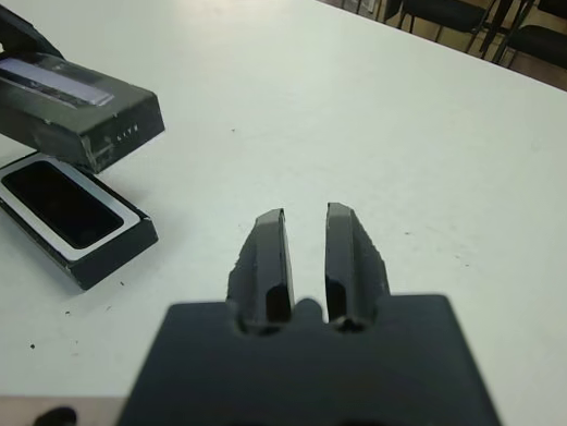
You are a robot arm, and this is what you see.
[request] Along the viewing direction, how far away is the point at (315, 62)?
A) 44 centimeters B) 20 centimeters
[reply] A) 44 centimeters
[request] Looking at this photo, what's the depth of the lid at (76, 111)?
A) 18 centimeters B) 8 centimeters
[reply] A) 18 centimeters
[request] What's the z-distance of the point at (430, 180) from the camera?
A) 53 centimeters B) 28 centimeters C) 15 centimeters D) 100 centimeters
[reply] B) 28 centimeters
